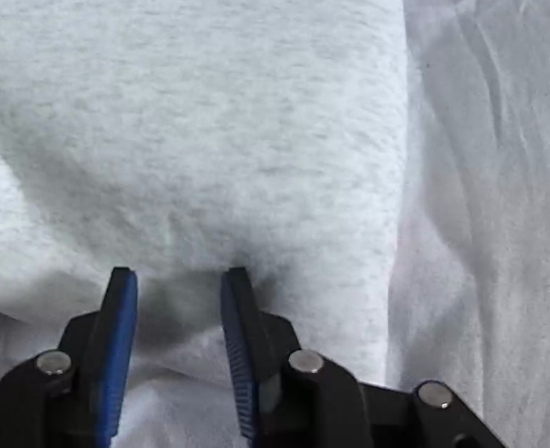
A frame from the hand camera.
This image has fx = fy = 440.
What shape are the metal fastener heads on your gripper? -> They are round.
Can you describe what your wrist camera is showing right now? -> My two dark gripper fingers, with blue showing on them, reach in from the bottom of the view. Ahead of them is a piece of light grey heathered fabric lying on a wrinkled grey cloth.
How far back from the lens is the surface at (548, 93) (centimeters)? Number only. -> 16.6
depth from camera for the spot at (185, 42)
Report lengths in centimeters. Number only. -> 13.9
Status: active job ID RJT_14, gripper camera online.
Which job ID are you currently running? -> The active job ID is RJT_14.
